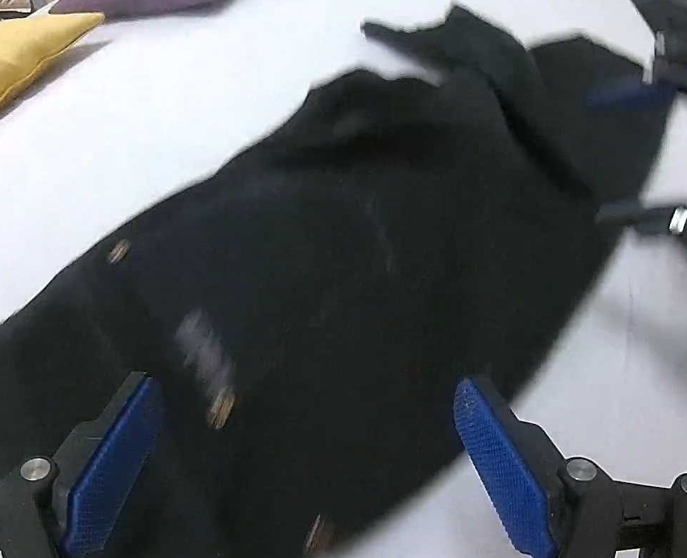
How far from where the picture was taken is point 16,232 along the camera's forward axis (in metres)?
0.31

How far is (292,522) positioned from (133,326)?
132mm

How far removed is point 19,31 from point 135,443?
0.73 meters

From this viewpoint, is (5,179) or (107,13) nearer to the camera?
(5,179)

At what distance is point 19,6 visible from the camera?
118.2 cm

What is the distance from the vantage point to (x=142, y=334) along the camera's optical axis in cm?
21.5

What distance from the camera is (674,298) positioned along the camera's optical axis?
234 mm

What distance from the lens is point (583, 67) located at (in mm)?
426

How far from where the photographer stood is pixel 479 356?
21.7cm

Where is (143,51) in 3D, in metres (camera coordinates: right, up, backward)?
(-0.296, 0.343, -0.540)

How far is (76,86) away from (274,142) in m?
0.41

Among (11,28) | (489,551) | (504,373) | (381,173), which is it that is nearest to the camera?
(489,551)

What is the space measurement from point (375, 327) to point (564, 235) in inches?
5.76

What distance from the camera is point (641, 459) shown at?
17.6 cm

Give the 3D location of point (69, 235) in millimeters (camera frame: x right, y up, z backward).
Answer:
(-219, 34, -299)

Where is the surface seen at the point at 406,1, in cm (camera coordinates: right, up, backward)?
(11.0, 44.9, -60.1)

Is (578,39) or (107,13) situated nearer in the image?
(578,39)

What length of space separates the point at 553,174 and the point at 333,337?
210 mm

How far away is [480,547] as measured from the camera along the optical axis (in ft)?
0.54

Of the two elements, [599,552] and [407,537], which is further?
[407,537]

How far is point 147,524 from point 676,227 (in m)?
0.30

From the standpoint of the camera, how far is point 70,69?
54.1cm

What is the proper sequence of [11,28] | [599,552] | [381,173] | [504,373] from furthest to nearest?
[11,28] → [381,173] → [504,373] → [599,552]
